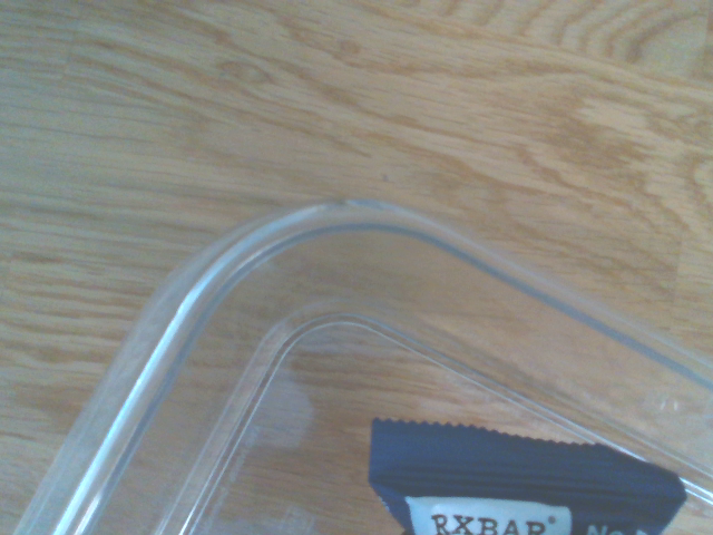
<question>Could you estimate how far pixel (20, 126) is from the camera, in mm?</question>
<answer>199</answer>
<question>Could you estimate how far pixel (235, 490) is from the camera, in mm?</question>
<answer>192</answer>
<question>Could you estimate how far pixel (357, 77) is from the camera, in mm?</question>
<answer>212</answer>
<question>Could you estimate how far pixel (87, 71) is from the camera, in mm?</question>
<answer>203</answer>
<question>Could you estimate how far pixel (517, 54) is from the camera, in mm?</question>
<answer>219</answer>
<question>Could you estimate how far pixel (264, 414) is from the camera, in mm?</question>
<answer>196</answer>
